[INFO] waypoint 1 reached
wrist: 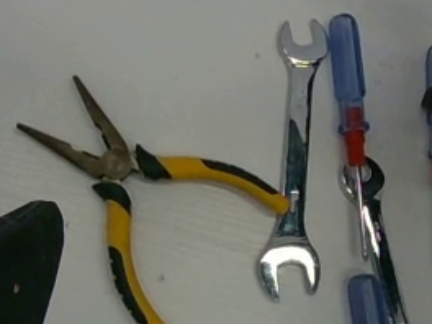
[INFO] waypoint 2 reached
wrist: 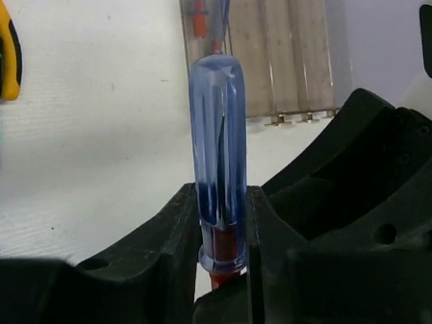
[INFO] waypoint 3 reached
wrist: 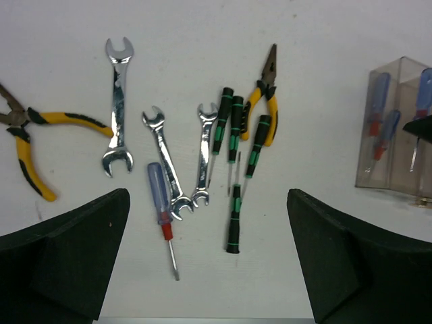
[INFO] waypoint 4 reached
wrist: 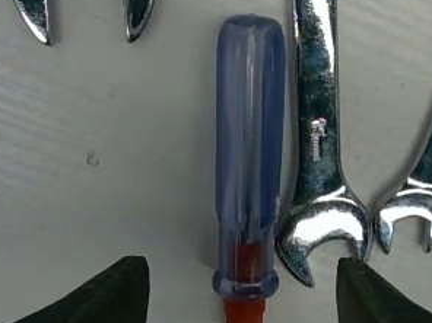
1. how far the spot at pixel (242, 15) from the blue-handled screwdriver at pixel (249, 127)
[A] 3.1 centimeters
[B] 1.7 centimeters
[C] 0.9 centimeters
A
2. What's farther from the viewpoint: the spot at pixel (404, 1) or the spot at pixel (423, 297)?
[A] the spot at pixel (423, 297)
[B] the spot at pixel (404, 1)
A
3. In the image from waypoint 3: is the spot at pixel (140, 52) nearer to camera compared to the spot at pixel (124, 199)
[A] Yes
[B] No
B
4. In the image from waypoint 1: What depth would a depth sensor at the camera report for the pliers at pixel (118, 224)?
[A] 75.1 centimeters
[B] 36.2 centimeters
B
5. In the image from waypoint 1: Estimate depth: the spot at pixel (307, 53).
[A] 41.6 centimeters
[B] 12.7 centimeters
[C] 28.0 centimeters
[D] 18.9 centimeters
A
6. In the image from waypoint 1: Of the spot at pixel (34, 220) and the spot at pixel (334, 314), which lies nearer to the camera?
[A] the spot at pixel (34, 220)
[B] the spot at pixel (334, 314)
A
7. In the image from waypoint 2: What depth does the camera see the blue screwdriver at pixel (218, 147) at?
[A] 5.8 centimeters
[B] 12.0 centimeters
B
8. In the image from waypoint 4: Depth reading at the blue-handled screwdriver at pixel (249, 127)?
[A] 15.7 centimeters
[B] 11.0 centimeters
A
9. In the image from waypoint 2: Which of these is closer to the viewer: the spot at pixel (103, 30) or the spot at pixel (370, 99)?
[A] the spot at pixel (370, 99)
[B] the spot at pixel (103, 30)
A
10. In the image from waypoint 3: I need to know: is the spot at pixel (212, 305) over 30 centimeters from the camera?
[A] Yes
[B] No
A
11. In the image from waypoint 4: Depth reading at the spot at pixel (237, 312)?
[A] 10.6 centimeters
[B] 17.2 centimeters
B
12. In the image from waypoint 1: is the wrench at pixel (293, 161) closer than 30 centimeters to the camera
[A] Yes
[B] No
B
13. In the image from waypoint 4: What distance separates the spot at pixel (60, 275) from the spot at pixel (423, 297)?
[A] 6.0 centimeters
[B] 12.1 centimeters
B
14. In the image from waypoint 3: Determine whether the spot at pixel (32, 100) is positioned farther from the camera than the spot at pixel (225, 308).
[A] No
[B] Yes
A
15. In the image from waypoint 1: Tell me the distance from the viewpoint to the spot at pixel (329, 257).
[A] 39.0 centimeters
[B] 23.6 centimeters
A
